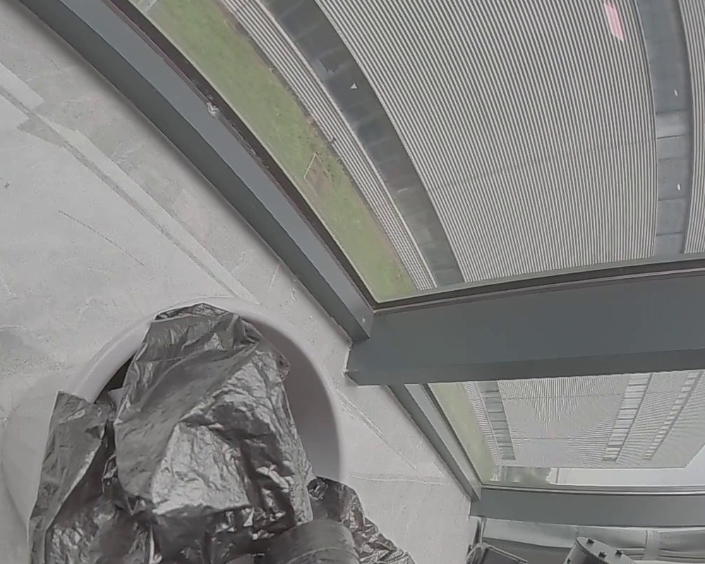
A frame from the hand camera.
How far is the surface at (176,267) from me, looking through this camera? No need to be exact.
44 centimeters

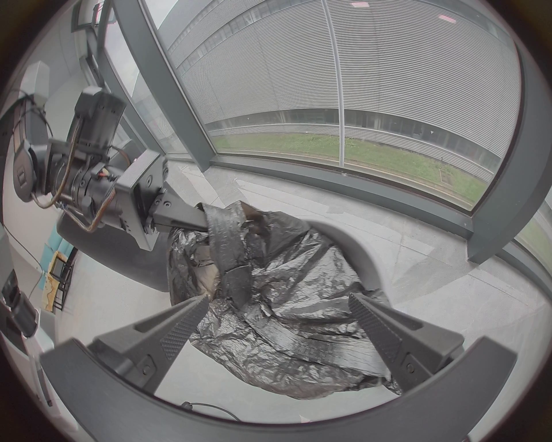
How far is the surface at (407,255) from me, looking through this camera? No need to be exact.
34 centimeters

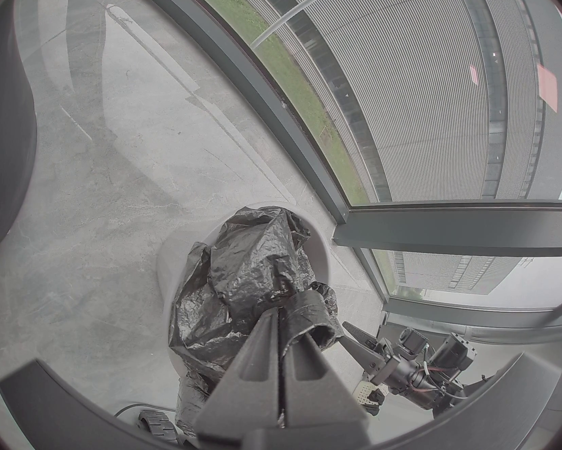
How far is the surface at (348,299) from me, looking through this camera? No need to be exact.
92 centimeters

